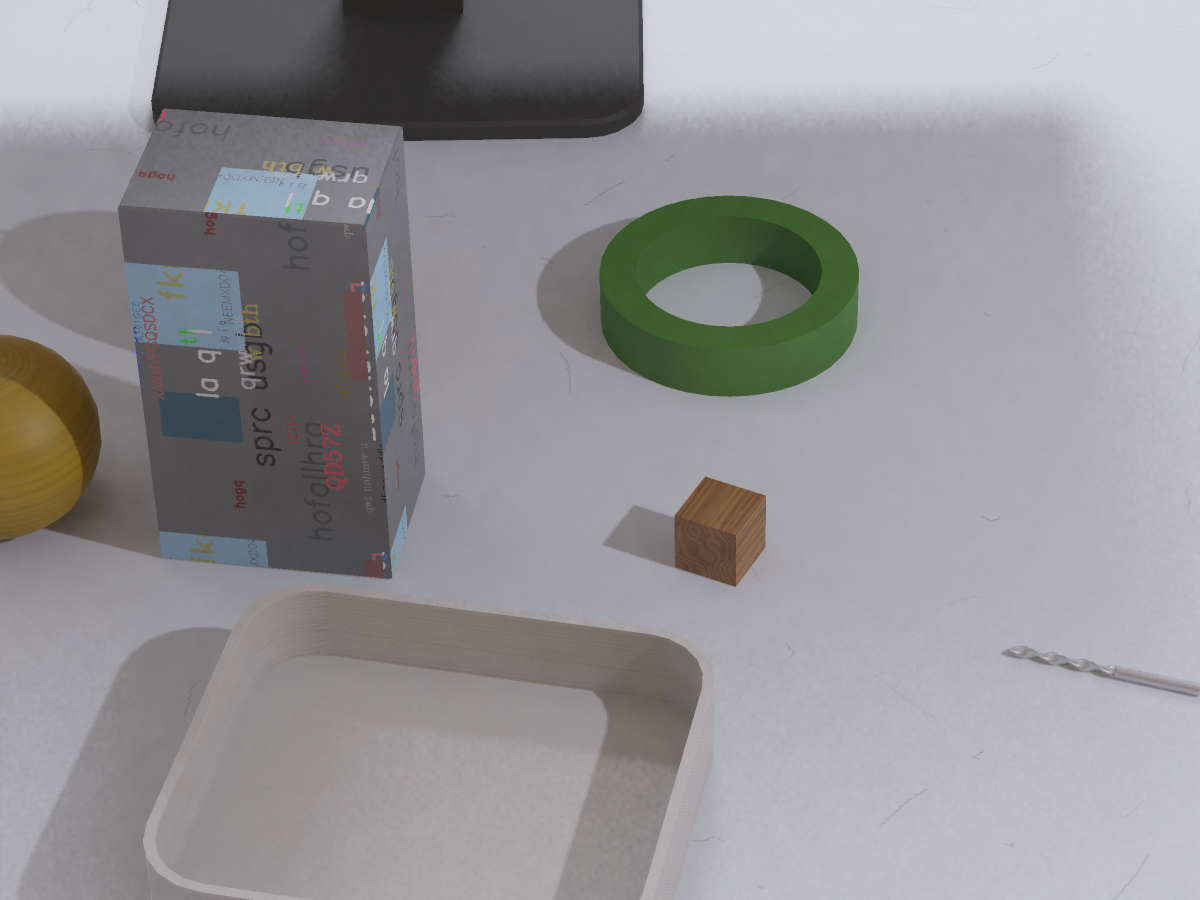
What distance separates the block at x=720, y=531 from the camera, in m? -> 1.36 metres
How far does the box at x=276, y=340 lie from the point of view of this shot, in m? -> 1.31 metres
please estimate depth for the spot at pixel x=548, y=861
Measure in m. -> 1.26 metres
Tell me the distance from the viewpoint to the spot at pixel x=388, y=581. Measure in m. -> 1.38 metres
